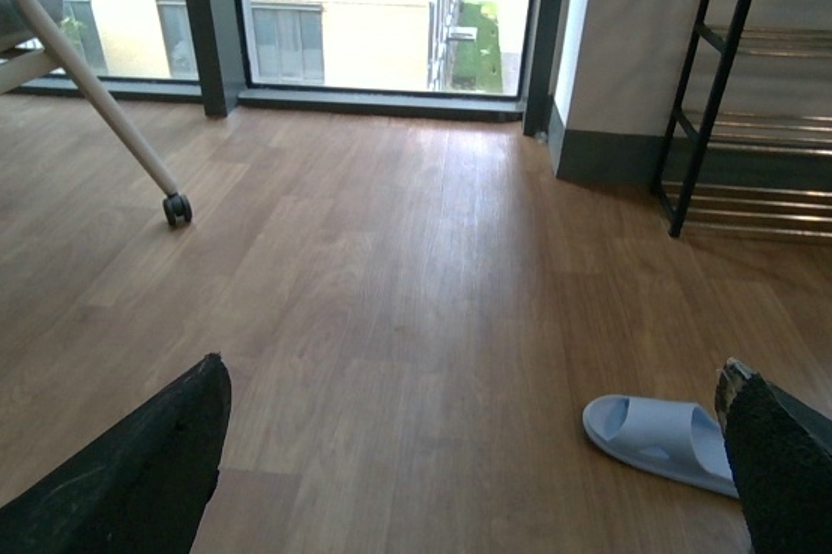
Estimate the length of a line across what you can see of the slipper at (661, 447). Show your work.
Real size: about 8.1 cm
Edges: (654, 473), (676, 401)
Apparent size = sqrt((676 - 654)^2 + (473 - 401)^2) = 75 px
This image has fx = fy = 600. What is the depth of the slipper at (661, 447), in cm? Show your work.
Depth = focal length * real size / apparent size = 600 * 8.1 / 75 = 64.8 cm
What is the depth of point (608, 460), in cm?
67.8
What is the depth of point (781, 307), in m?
0.908
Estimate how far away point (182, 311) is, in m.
0.907
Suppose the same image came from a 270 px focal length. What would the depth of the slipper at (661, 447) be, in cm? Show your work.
Depth = focal length * real size / apparent size = 270 * 8.1 / 75 = 29.2 cm
